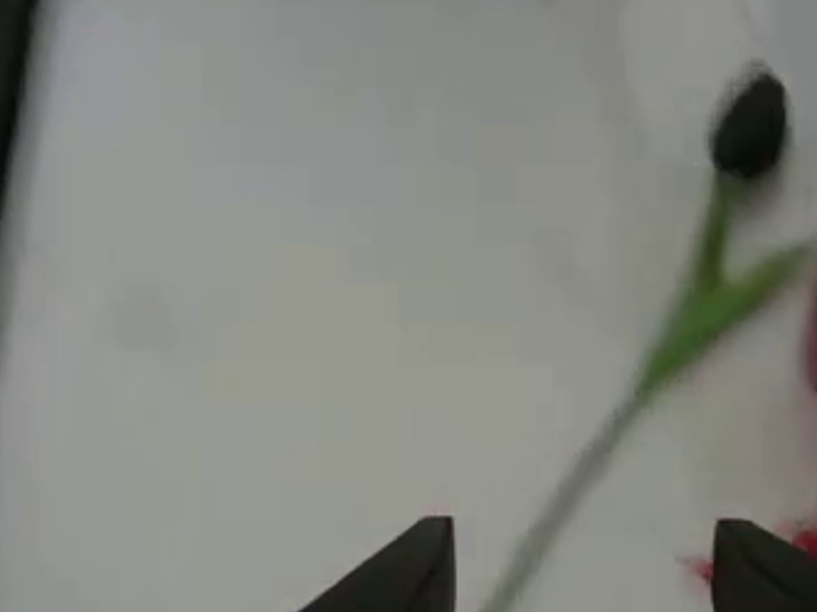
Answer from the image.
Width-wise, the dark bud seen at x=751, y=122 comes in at 1.2 in.
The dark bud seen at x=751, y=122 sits 13.4 in from the camera.
